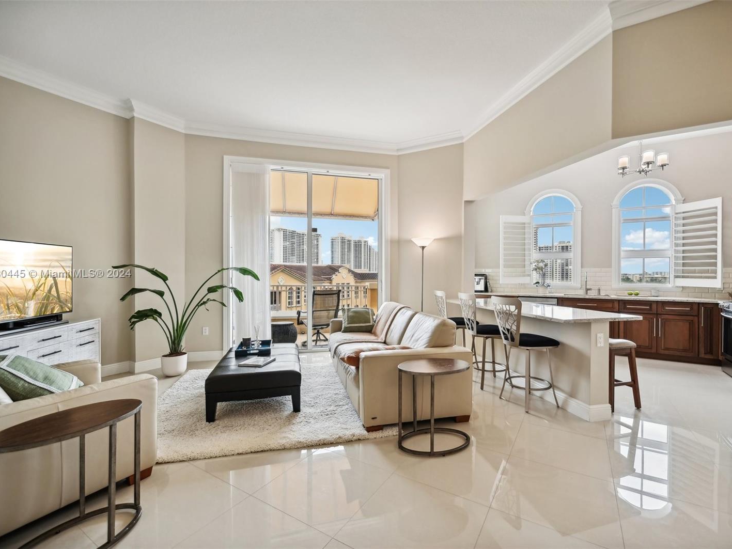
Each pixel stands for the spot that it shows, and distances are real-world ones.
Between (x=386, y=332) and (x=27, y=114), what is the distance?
4.53 metres

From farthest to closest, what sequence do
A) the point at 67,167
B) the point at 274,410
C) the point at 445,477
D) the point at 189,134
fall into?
the point at 189,134 > the point at 67,167 > the point at 274,410 > the point at 445,477

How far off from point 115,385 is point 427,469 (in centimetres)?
194

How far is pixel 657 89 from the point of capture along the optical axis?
2.67m

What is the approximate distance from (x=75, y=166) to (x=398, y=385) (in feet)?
14.6

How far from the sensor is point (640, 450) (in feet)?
7.90

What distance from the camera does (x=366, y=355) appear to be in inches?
110

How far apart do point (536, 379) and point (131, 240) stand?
5.06 m

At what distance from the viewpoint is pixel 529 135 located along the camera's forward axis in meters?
3.84

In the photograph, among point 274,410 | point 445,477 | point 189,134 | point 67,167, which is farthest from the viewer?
point 189,134

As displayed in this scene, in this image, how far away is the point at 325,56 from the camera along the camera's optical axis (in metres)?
3.42

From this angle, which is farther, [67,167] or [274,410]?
[67,167]

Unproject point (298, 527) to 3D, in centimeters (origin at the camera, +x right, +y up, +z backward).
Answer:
(-33, -126, -176)

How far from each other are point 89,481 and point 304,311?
375 centimetres

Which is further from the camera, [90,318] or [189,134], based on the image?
[189,134]

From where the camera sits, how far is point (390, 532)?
1.70 meters

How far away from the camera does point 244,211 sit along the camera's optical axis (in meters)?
5.28

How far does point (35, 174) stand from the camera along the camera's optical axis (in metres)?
3.90

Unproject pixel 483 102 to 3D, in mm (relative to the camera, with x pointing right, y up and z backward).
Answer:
(1457, 2123, -4274)

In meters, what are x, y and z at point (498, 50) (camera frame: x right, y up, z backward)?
(1.25, 2.11, -3.25)

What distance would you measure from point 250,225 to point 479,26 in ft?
12.5

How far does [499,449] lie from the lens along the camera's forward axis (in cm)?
246

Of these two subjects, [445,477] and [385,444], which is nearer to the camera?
[445,477]
